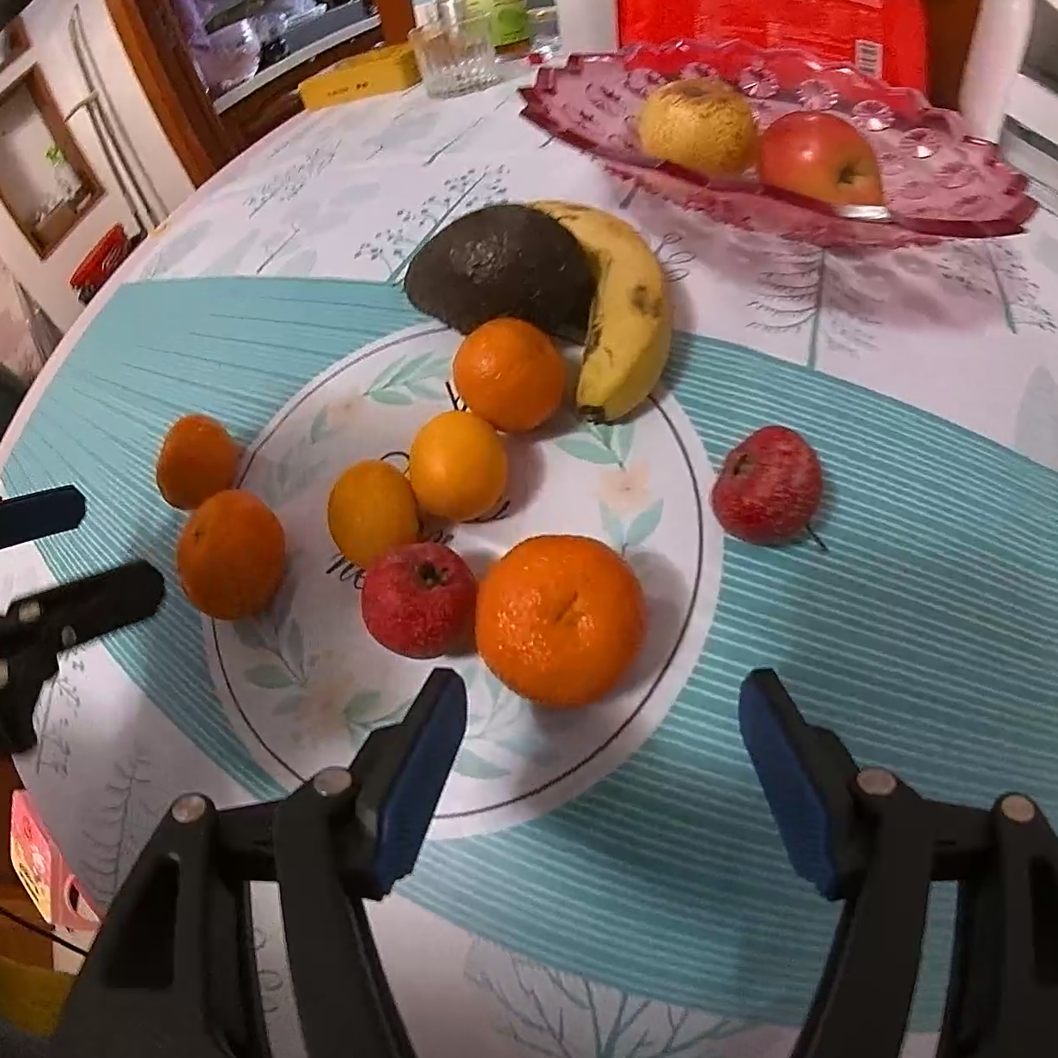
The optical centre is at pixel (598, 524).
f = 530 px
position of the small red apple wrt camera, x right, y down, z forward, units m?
(-0.049, 0.016, 0.133)
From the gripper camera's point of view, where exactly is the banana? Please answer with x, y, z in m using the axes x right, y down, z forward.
(0.008, -0.081, 0.173)
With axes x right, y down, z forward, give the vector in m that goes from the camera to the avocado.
(-0.036, -0.096, 0.165)
